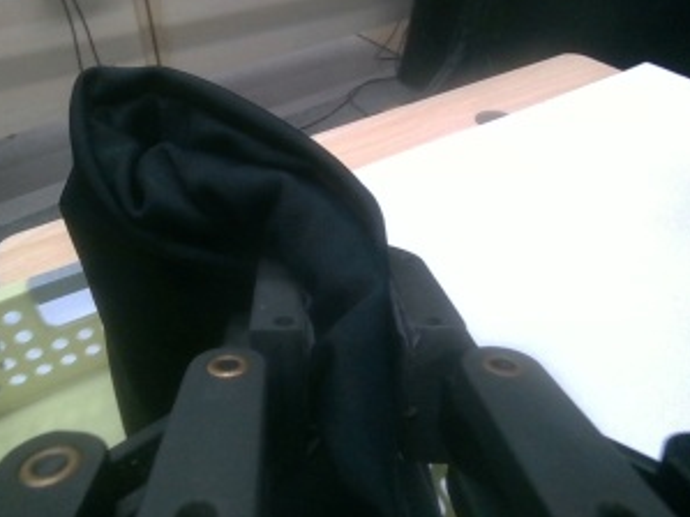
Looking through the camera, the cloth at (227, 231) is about 109 mm away.
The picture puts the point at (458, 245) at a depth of 424 mm.
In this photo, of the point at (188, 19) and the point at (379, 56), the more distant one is the point at (379, 56).
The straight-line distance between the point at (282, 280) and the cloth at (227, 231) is 22 mm.
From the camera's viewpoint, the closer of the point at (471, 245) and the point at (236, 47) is the point at (471, 245).
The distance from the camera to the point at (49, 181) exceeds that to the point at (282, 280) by 1325 mm.
